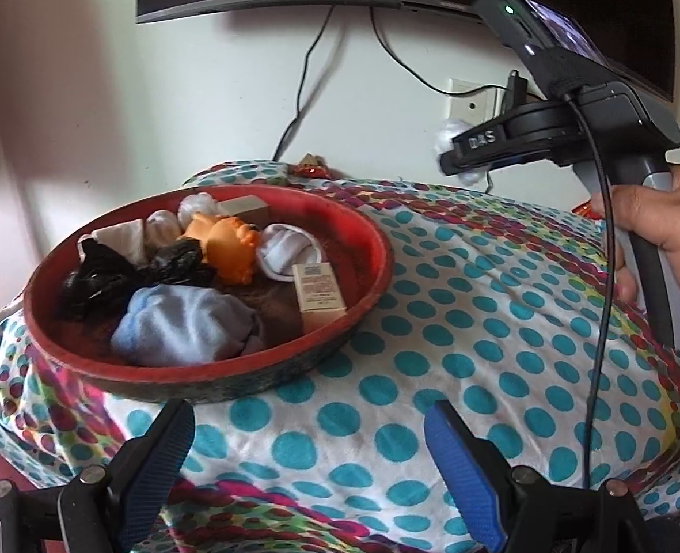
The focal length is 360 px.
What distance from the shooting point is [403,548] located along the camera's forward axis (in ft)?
0.70

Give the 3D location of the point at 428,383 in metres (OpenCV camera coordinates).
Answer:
(0.059, 0.069, 0.219)

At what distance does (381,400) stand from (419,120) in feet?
1.68

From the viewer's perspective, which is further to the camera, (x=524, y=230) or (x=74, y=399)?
(x=524, y=230)

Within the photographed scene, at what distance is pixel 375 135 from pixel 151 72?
441mm

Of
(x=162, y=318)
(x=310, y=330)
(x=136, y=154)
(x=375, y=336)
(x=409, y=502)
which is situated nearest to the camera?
(x=409, y=502)

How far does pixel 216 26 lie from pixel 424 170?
18.07 inches

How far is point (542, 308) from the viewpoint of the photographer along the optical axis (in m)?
0.31

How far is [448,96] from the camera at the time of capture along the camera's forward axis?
534 mm

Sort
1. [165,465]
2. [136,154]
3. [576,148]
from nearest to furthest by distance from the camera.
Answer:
1. [165,465]
2. [576,148]
3. [136,154]

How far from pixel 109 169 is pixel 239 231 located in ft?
1.88

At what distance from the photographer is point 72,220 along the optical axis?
0.69 m

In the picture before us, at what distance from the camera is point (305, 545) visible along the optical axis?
0.30 metres

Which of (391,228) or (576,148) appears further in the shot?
(391,228)

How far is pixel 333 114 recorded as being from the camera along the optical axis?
1.871 ft

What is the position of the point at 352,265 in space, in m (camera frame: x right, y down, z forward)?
(0.012, -0.010, 0.345)

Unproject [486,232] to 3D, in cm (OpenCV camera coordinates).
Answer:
(20.1, -6.2, 45.5)

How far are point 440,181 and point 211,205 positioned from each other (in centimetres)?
42.6

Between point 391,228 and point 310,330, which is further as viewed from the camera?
point 391,228

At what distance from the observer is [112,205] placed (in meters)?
0.67

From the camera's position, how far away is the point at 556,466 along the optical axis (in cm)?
16.4

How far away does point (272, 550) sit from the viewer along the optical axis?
30.3 cm

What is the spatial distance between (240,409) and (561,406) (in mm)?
218
